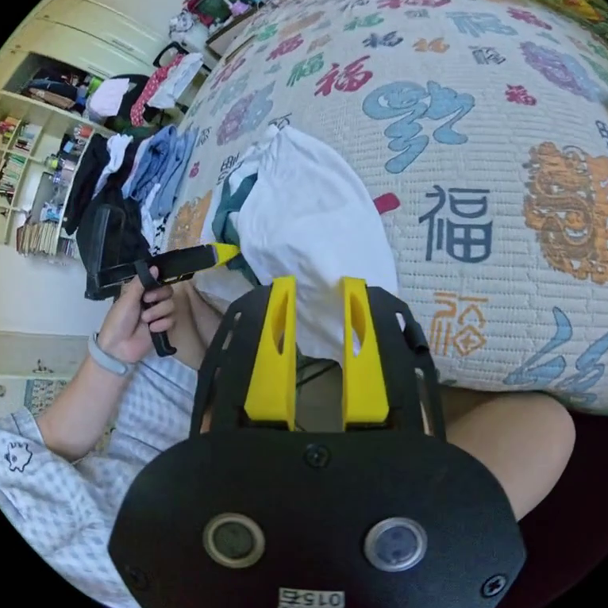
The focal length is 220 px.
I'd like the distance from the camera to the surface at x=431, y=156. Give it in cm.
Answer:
Approximately 18.5 centimeters
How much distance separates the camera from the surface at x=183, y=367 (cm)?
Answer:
Approximately 32.4 centimeters
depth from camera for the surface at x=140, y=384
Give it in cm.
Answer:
Approximately 27.8 centimeters
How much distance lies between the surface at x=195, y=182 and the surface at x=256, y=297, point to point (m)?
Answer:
Approximately 0.497 meters
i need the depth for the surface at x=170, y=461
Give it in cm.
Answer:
Approximately 4.5 centimeters
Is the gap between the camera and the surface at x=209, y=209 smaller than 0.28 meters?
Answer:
No
